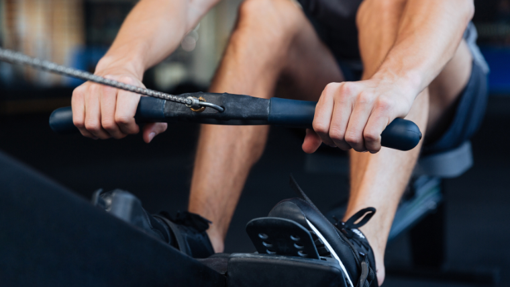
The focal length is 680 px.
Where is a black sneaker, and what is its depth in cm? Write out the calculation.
Location: (160, 223)
Edges: (93, 195), (211, 246)
Apparent span = sqrt((211 - 93)^2 + (246 - 195)^2) = 129 px
Physical span ≈ 19.3 cm
Distance from the camera = focal length * physical span / apparent span = 680 * 19.3 / 129 = 101.7 cm
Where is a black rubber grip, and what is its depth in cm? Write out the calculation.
Location: (278, 115)
Edges: (52, 113), (417, 126)
Apparent span = sqrt((417 - 52)^2 + (126 - 113)^2) = 365 px
Physical span ≈ 48.5 cm
Distance from the camera = focal length * physical span / apparent span = 680 * 48.5 / 365 = 90.4 cm
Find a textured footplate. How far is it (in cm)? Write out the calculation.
Location: (281, 237)
Edges: (246, 227), (316, 248)
Apparent span = sqrt((316 - 246)^2 + (248 - 227)^2) = 73 px
Physical span ≈ 9.2 cm
Distance from the camera = focal length * physical span / apparent span = 680 * 9.2 / 73 = 85.7 cm
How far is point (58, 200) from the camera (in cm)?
74.2
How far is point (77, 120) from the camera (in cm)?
100.0
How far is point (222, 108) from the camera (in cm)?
89.8
